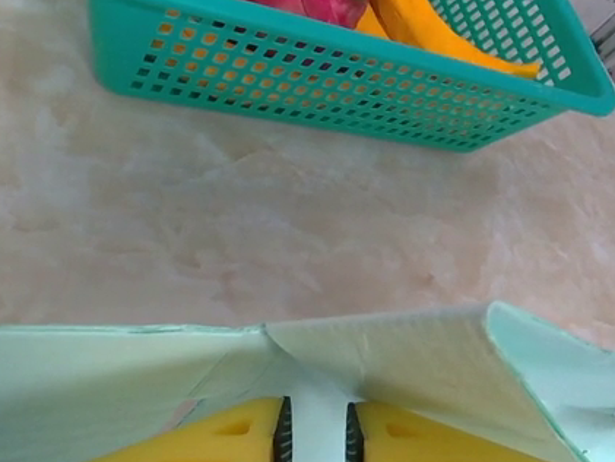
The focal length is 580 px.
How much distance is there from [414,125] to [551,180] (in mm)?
177

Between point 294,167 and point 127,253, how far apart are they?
0.12 meters

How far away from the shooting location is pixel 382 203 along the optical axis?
0.38 m

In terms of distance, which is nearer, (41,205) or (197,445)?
(197,445)

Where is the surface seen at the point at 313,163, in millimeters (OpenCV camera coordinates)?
(4, -43, 367)

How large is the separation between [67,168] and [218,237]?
0.08 meters

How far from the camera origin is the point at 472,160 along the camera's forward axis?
1.464 feet

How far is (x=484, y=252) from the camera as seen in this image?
0.40m

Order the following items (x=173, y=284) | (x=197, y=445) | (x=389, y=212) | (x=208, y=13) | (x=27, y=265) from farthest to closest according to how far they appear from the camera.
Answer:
(x=389, y=212) → (x=173, y=284) → (x=27, y=265) → (x=208, y=13) → (x=197, y=445)

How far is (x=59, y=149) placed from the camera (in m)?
0.29

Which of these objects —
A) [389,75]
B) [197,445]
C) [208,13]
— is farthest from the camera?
[389,75]

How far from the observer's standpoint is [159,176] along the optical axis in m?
0.31

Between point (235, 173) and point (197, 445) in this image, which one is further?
point (235, 173)

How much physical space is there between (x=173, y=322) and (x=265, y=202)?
93mm

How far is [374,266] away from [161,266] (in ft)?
0.42

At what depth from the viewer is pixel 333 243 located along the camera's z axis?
342 millimetres

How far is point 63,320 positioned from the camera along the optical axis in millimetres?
252

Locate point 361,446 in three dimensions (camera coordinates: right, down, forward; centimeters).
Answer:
(0.7, 2.9, 7.9)

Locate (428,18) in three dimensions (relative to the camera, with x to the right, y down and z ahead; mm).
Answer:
(82, -143, 382)

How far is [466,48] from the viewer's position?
380 millimetres

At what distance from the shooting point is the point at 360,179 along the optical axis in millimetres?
379

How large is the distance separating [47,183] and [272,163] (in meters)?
0.13
